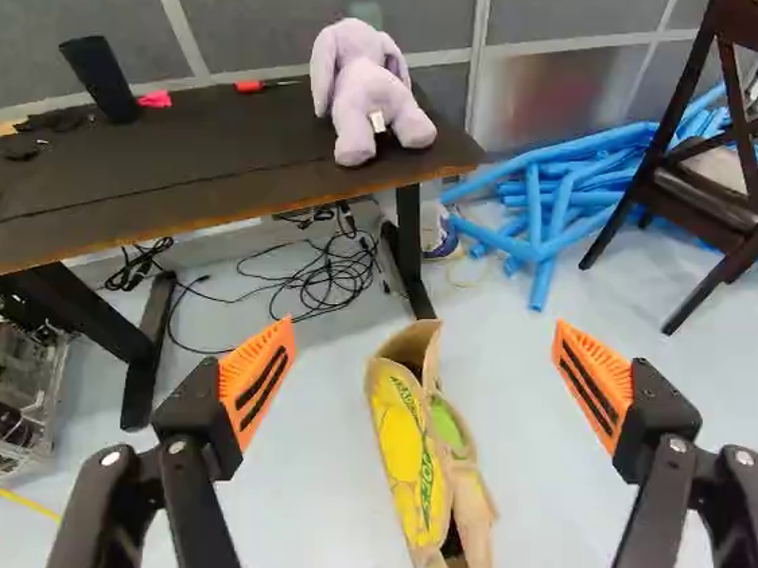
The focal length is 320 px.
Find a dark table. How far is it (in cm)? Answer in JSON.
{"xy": [183, 186], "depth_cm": 57.1}
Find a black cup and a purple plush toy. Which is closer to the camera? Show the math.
Black cup: pixel (104, 76), depth ≈ 66.1 cm
Purple plush toy: pixel (369, 96), depth ≈ 56.7 cm
Compare the depths: 56.7 < 66.1
Closer: purple plush toy
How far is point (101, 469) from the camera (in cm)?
9.6
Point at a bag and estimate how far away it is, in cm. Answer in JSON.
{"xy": [407, 443], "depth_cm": 72.3}
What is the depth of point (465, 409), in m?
0.93
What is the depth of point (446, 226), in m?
1.31
